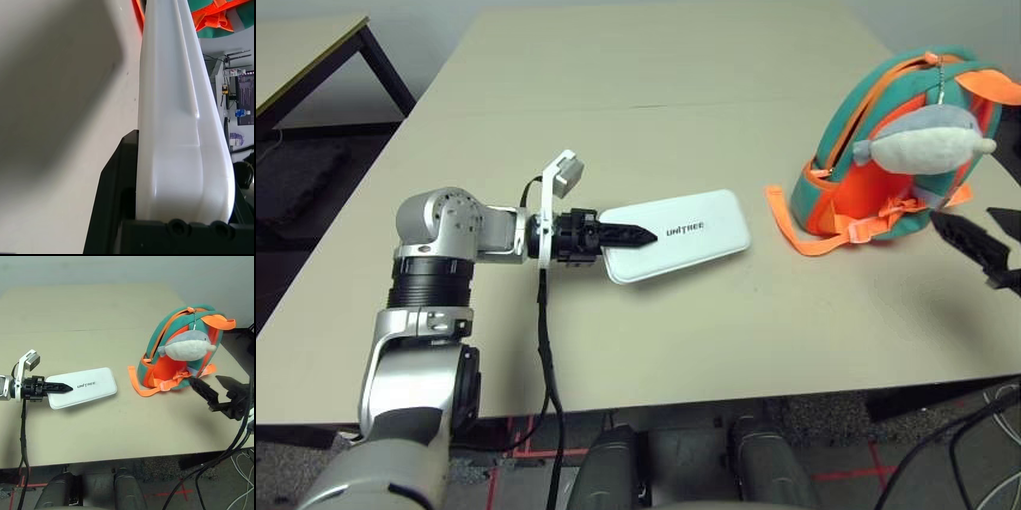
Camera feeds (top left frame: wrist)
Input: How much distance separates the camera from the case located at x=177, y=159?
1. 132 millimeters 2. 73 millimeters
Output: 2
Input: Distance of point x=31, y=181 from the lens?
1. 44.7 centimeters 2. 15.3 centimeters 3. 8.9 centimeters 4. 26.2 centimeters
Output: 2
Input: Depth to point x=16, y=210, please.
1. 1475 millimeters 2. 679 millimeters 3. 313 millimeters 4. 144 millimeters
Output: 4
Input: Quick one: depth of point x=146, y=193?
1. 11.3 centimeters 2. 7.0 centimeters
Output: 2
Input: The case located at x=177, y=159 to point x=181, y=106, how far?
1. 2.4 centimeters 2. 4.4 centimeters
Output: 1
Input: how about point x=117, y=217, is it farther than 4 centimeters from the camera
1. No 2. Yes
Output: 2
